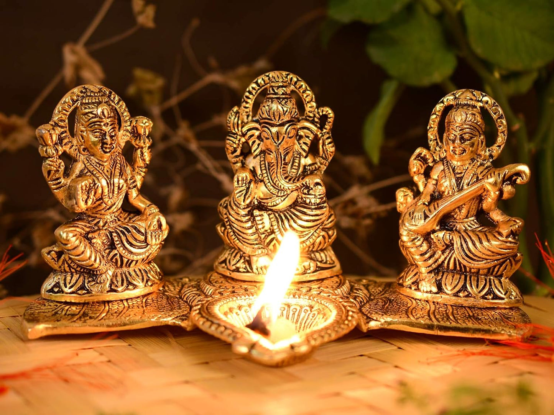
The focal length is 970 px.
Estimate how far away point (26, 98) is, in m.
0.509
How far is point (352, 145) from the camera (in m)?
0.548
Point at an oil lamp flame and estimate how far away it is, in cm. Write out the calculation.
Location: (278, 277)
Opposite edges: (263, 321), (295, 234)
Size in pixels = sqrt((295 - 263)^2 + (321 - 234)^2) = 93 px
Physical size ≈ 3.6 cm
Distance from the camera = focal length * physical size / size in pixels = 970 * 3.6 / 93 = 37.5 cm
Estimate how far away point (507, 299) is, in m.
0.407
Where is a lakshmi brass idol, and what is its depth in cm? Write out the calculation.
Location: (98, 201)
Opposite edges: (91, 85), (108, 299)
Size in pixels = sqrt((108 - 91)^2 + (299 - 85)^2) = 215 px
Physical size ≈ 9.1 cm
Distance from the camera = focal length * physical size / size in pixels = 970 * 9.1 / 215 = 41.1 cm
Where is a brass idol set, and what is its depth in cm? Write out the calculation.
Location: (279, 229)
Opposite edges: (62, 226), (516, 237)
Size in pixels = sqrt((516 - 62)^2 + (237 - 226)^2) = 454 px
Physical size ≈ 19.3 cm
Distance from the camera = focal length * physical size / size in pixels = 970 * 19.3 / 454 = 41.2 cm
